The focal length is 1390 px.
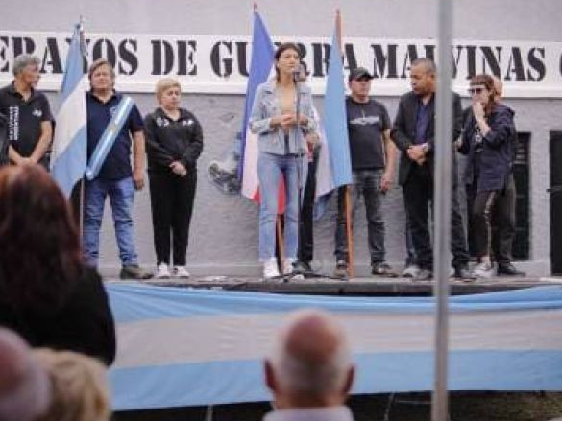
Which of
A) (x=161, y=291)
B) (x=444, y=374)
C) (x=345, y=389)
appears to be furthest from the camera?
(x=161, y=291)

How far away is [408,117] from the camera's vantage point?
1201cm

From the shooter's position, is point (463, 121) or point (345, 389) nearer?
point (345, 389)

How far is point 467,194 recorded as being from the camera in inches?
515

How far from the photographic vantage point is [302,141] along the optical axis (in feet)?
39.1

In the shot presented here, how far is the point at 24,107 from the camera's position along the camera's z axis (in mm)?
11505

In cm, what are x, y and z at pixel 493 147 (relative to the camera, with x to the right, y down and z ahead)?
(187, -56, 1226)

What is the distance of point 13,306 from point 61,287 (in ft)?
0.54

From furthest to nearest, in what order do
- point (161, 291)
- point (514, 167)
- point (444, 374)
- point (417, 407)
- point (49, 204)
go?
1. point (514, 167)
2. point (417, 407)
3. point (161, 291)
4. point (444, 374)
5. point (49, 204)

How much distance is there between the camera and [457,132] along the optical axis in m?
12.3

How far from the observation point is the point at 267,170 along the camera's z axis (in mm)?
11974

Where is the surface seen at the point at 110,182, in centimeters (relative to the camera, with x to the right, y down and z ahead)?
(-144, -24, 1177)

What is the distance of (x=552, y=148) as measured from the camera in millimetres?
14465

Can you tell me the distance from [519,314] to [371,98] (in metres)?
3.92

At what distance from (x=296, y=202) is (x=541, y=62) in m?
3.74

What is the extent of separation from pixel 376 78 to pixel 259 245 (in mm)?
2343

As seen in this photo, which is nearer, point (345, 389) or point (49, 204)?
point (345, 389)

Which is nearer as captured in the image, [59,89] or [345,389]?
[345,389]

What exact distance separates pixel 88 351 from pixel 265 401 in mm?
5727

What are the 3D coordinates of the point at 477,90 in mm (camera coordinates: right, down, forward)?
(1733, -1057, 12236)

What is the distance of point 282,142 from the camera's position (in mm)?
11896

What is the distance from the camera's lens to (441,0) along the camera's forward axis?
5.66 metres

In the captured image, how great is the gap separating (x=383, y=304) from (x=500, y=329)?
89 centimetres
